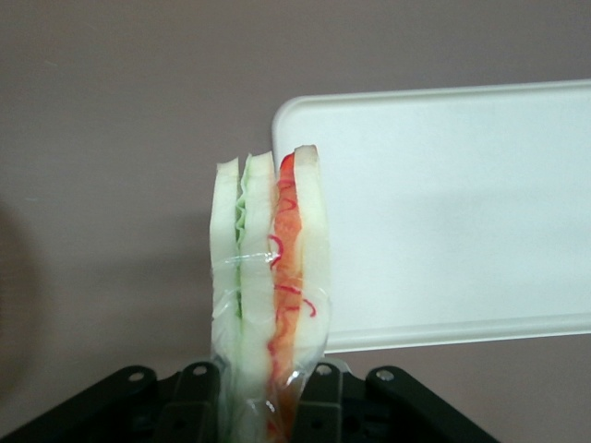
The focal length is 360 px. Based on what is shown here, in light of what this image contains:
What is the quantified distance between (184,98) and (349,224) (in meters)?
0.216

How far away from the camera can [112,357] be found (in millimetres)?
387

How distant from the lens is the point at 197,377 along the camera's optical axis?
113 millimetres

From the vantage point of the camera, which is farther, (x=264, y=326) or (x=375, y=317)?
(x=375, y=317)

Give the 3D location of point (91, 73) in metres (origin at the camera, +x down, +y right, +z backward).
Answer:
(-0.157, -0.212, -0.365)

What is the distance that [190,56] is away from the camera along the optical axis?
36.5 cm

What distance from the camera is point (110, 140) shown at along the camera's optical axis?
1.215 ft

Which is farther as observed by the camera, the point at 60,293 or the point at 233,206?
the point at 60,293

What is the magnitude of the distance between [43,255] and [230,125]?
0.792ft

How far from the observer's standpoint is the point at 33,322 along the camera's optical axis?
1.255 ft

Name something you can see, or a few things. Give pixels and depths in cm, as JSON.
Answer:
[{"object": "sandwich", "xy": [270, 278], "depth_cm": 13.5}]

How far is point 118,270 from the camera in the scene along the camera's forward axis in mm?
380

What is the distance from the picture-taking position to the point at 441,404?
9.8 centimetres

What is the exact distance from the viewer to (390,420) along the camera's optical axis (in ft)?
0.328

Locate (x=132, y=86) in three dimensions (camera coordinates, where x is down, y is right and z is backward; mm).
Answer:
(-144, -170, -367)

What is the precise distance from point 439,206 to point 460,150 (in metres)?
0.062

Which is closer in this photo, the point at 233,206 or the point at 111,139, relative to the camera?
the point at 233,206

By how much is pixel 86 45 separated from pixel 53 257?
0.732 ft
